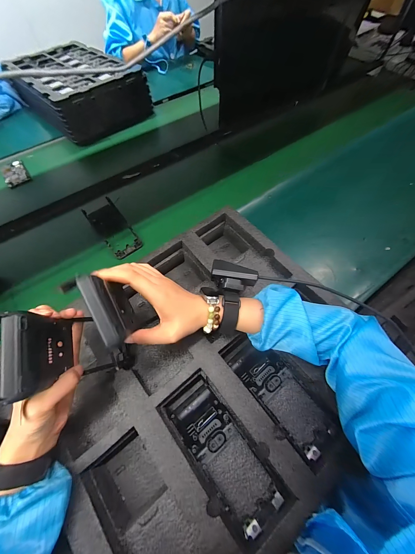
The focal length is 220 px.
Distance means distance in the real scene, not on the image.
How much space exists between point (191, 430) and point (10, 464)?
0.215 metres

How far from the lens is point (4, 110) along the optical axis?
0.848 metres

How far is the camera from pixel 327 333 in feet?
1.005

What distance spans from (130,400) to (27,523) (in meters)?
0.139

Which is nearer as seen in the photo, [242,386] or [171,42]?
[242,386]

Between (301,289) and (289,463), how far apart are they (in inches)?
10.14

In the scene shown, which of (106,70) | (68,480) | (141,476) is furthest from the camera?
(106,70)

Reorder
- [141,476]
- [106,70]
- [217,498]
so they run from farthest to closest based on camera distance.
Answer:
[106,70] > [141,476] > [217,498]

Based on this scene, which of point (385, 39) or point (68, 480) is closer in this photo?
point (68, 480)

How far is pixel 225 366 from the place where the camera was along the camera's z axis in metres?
0.337

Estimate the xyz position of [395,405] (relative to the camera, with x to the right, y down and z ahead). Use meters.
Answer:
(0.188, 0.129, 0.222)

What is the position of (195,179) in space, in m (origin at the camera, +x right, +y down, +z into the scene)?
(-0.040, -0.335, 0.759)

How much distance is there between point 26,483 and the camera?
0.234 metres

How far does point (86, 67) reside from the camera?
2.656ft

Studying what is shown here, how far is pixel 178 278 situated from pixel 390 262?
0.489m

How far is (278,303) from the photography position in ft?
1.025

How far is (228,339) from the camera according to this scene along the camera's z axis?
355 mm

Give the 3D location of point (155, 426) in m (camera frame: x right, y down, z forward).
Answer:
(-0.070, 0.204, 0.302)

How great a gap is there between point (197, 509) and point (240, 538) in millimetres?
60

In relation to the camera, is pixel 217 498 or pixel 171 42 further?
pixel 171 42

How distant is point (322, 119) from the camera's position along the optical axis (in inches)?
39.50

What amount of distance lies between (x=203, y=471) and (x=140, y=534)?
9.9 cm

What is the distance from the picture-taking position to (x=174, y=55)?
1.109 m
